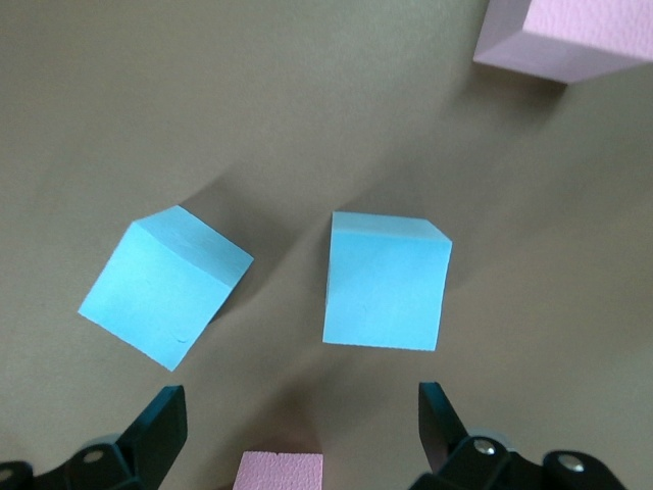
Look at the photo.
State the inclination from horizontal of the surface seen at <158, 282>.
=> roughly 1°
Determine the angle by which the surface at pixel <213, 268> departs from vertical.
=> roughly 1°
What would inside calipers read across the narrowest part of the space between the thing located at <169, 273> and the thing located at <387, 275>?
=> roughly 4.8 centimetres
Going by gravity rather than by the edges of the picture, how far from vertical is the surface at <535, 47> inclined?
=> roughly 0°
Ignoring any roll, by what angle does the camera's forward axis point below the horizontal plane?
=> roughly 76°
